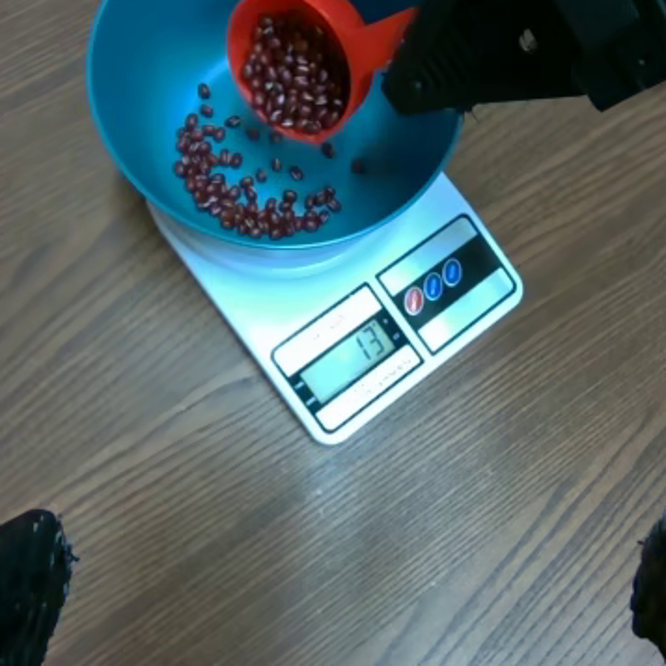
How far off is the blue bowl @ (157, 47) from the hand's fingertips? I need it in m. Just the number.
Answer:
0.284
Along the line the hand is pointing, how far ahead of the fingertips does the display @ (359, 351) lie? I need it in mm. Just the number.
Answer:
221
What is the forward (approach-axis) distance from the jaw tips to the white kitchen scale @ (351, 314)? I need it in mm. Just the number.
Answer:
231
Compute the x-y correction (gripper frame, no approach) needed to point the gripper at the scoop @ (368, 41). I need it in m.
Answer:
right by 0.002, then up by 0.070
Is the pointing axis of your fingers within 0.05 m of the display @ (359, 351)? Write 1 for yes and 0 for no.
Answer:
0
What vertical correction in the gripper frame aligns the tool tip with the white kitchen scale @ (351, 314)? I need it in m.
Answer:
down by 0.065
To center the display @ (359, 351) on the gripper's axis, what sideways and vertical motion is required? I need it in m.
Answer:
left by 0.003, then down by 0.083
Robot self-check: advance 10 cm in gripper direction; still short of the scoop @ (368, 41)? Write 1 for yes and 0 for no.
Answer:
1
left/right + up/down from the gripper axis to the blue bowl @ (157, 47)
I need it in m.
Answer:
left by 0.102, then up by 0.067
